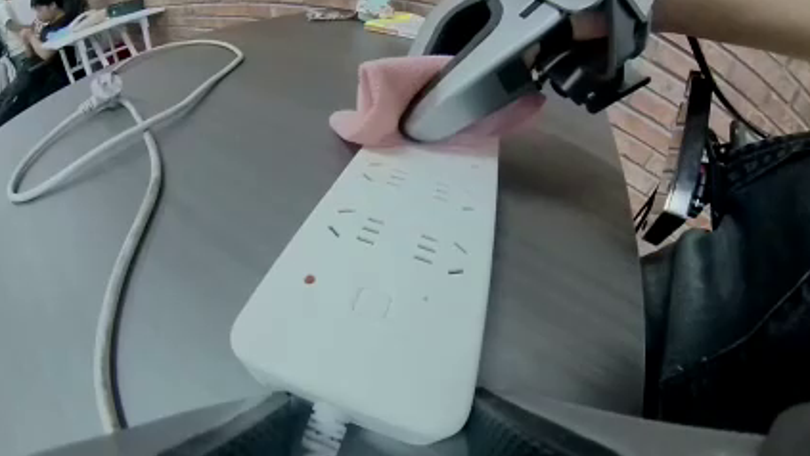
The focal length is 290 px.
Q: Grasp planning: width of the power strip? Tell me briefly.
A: Probably around 3 in.
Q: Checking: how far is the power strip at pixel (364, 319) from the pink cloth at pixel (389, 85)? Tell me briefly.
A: About 5 in apart.
